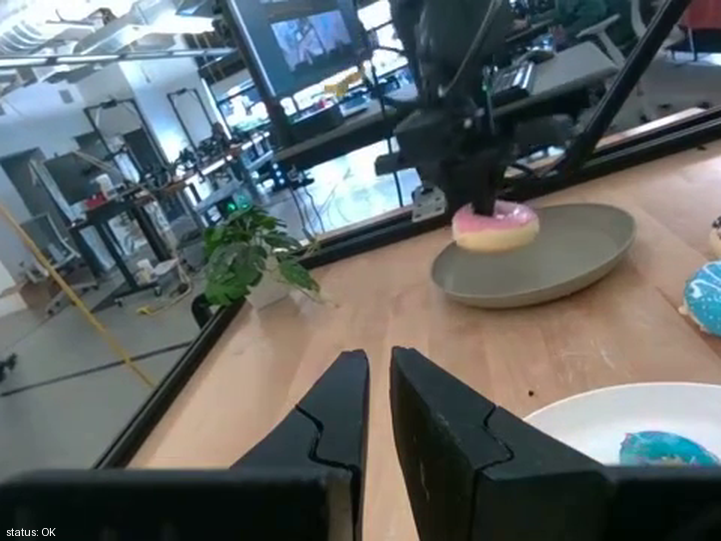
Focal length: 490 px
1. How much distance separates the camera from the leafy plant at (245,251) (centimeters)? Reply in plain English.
Approximately 63.9 cm.
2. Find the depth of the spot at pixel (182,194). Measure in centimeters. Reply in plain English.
384.9 cm from the camera.
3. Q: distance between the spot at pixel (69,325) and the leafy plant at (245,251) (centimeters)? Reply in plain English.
Estimated: 419.2 cm.
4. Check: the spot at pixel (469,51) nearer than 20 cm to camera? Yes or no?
no
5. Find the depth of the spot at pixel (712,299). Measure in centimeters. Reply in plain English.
32.8 cm from the camera.
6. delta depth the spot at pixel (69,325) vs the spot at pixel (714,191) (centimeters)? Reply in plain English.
Approximately 355.0 cm.
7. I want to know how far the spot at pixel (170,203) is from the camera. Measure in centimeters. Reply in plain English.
Somewhere near 381.4 cm.
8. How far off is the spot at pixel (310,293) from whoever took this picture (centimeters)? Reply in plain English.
65.1 cm or so.
